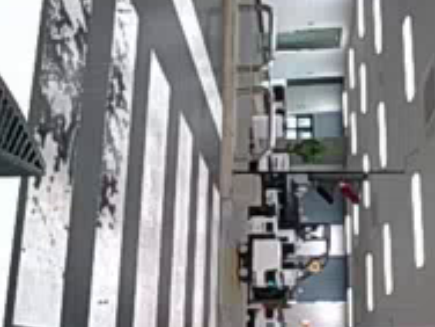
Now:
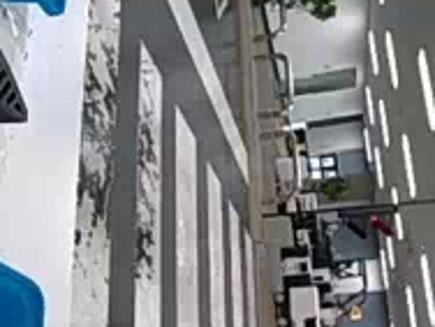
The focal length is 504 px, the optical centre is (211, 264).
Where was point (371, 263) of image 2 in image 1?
[336, 227]
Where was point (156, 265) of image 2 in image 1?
[119, 215]
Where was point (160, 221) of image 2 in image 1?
[127, 170]
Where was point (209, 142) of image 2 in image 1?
[184, 92]
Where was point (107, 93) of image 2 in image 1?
[78, 31]
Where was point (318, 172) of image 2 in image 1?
[293, 132]
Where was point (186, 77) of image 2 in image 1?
[164, 21]
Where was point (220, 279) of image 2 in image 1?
[185, 233]
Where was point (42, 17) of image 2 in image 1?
out of view
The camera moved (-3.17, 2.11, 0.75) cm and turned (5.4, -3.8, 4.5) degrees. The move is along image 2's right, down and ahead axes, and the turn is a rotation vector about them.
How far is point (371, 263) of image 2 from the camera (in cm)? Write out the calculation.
In image 1: (336, 227)
Lens distortion: small
With the camera's turn undone = (336, 227) rotated by (-5.4, 3.8, -4.5) degrees = (370, 263)
Shift in x = 370 − 371 = -1 px, too small to triangulate
Depth ≈ 938.7 cm
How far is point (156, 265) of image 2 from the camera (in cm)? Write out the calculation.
In image 1: (119, 215)
Lens distortion: small
With the camera's turn undone = (119, 215) rotated by (-5.4, 3.8, -4.5) degrees = (152, 269)
Shift in x = 152 − 156 = -4 px, too small to triangulate
Depth ≈ 318.8 cm
